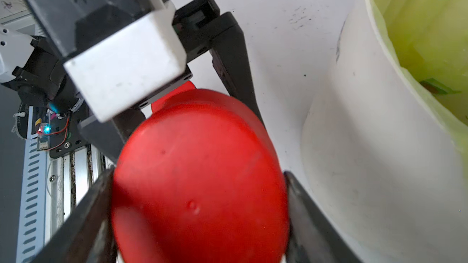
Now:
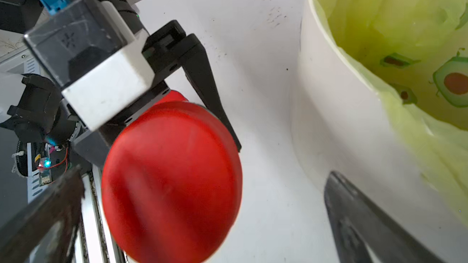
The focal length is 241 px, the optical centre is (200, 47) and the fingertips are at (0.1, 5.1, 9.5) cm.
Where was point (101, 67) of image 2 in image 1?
[119, 36]
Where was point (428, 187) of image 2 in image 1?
out of view
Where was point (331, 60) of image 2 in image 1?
[383, 79]
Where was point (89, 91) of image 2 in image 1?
[101, 68]
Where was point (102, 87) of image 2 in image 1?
[119, 63]
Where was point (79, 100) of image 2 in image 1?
[86, 78]
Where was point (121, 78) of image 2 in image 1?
[146, 55]
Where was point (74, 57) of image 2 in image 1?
[84, 18]
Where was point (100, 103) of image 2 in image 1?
[115, 86]
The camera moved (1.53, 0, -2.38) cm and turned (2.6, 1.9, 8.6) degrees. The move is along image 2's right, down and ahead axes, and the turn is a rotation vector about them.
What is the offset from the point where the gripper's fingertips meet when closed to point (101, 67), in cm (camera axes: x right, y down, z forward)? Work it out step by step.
Same point in image 1: (119, 36)
Lens distortion: small
Corrected for the turn = (119, 36) rotated by (-2.6, -1.9, -8.6) degrees = (110, 60)
Shift in x = 110 − 101 = 9 px, too small to triangulate
Depth by eye ≈ 10.2 cm
Right of the camera = (x − centre x) × depth ÷ focal length = (101 − 200) × 10.2 ÷ 241 = -4.2 cm
Down from the camera = (y − centre y) × depth ÷ focal length = (67 − 47) × 10.2 ÷ 241 = 0.8 cm
Offset = (right, down, depth) − fingertips = (-4.2, 0.8, 10.2) − (0.1, 5.1, 9.5) = (-4.3, -4.3, 0.7) cm
Between the fingers? no
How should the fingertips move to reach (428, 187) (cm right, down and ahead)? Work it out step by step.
Same point in image 1: out of view, so can't triangulate
Depth by eye ≈ 14.3 cm
Right of the camera ≈ 13.5 cm
Down from the camera ≈ 7.8 cm
Offset = (right, down, depth) − fingertips = (13.5, 7.8, 14.3) − (0.1, 5.1, 9.5) = (13.4, 2.7, 4.8) cm
Between the fingers? no
